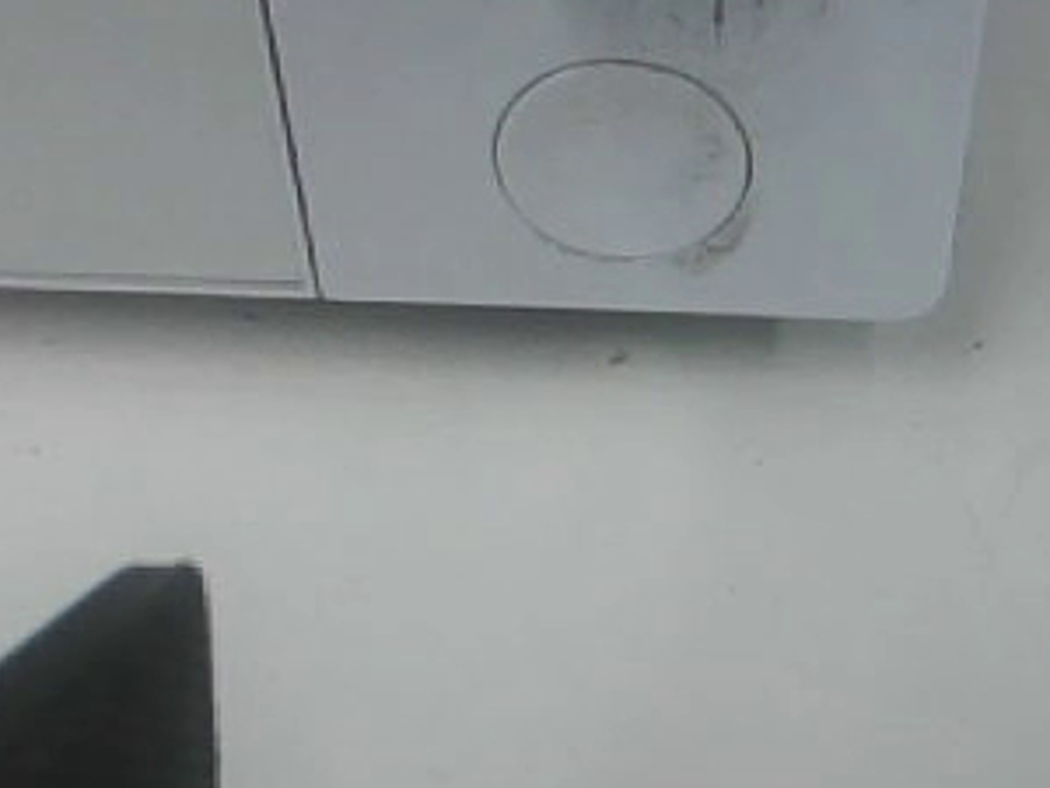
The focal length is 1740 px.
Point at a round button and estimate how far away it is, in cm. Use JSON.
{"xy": [624, 159], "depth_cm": 24.2}
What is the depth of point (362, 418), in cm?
27.0
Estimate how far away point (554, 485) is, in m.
0.260
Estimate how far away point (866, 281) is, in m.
0.257
